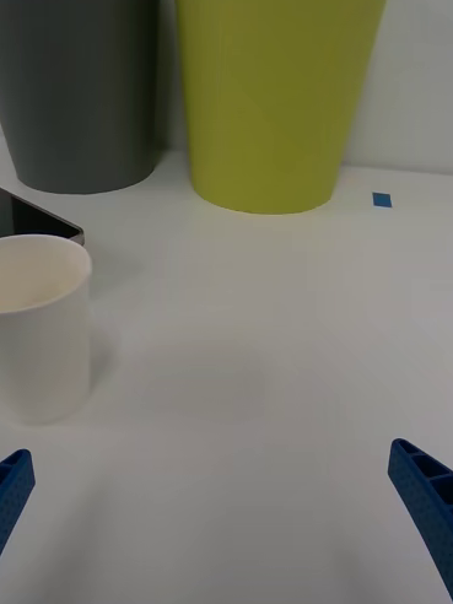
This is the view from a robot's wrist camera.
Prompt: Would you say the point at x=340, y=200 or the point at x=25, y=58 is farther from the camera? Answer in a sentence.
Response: In this photo, of the point at x=340, y=200 and the point at x=25, y=58, the more distant one is the point at x=340, y=200.

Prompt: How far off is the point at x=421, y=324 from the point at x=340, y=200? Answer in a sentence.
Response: The point at x=340, y=200 and the point at x=421, y=324 are 217 millimetres apart.

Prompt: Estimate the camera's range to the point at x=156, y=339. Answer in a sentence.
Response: The distance between the lens and the point at x=156, y=339 is 319 millimetres.

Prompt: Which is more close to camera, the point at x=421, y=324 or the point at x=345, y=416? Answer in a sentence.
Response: Looking at the point at x=421, y=324 and the point at x=345, y=416, what sits nearer the lens is the point at x=345, y=416.

